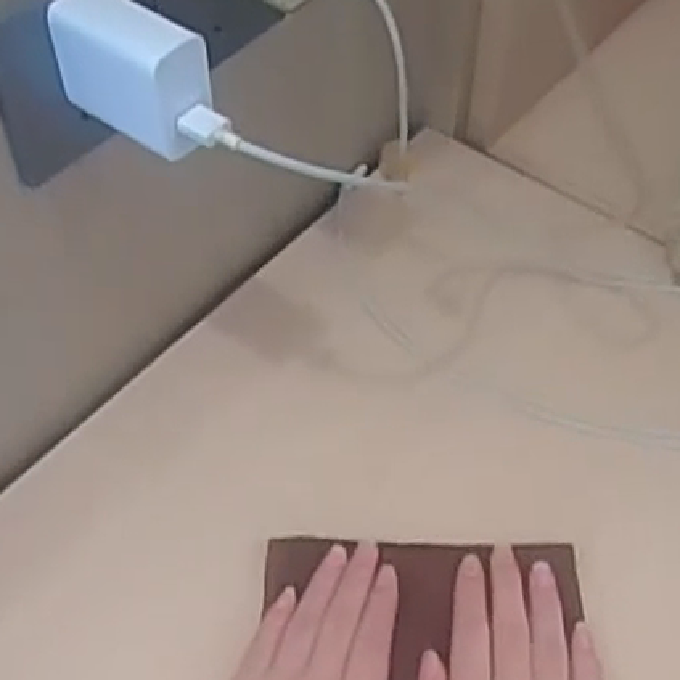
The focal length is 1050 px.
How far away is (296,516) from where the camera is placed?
550 mm

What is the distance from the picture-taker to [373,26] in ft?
2.109

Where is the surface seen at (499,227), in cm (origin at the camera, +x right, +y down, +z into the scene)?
(10.0, -7.1, 65.9)

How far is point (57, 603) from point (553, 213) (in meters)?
0.378

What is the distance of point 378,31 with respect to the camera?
64.8 centimetres

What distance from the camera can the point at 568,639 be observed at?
489 mm

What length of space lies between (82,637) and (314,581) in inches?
4.48

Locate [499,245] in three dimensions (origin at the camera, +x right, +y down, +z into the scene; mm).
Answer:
(99, -59, 651)

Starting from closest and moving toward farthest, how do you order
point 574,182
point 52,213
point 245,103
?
point 52,213, point 245,103, point 574,182

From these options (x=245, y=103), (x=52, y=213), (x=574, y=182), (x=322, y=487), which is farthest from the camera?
(x=574, y=182)

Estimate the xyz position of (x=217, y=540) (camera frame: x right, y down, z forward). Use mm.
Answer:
(-62, 102, 534)

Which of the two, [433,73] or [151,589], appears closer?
[151,589]

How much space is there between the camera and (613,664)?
510 mm

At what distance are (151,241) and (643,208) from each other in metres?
0.310

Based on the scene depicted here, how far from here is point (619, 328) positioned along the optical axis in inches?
24.08

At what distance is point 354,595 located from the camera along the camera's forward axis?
0.502m

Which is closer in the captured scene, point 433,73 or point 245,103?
point 245,103

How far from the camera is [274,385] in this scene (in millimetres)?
594

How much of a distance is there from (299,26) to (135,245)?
0.173 metres

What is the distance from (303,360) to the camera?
23.81 inches

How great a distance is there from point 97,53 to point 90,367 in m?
0.192

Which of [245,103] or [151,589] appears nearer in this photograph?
[151,589]

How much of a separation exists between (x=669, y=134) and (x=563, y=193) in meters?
0.083
